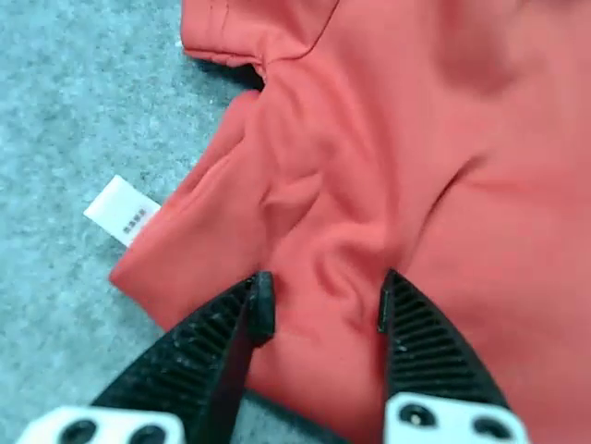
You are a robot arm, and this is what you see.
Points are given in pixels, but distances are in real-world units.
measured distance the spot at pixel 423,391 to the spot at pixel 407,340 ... 1.5 cm
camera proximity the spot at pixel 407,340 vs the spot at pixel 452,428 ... The spot at pixel 452,428
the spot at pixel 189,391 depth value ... 8.5 cm
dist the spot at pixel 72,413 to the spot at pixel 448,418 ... 6.6 cm
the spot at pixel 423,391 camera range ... 8.3 cm
